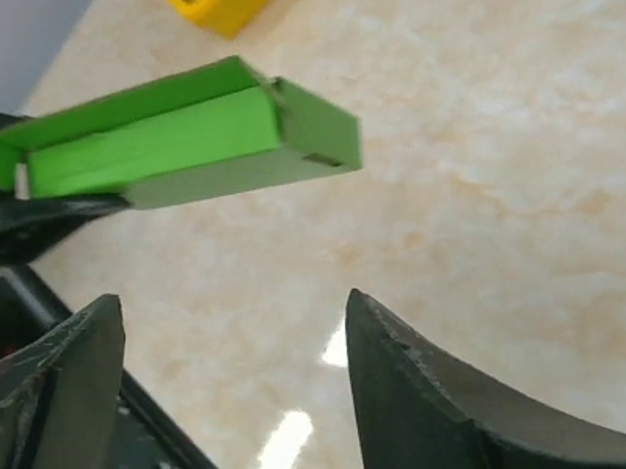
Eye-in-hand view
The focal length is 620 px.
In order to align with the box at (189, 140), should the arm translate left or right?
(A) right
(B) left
B
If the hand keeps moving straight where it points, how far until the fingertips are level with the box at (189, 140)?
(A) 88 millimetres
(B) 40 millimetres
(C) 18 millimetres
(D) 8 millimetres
A
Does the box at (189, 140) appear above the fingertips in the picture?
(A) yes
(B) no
A
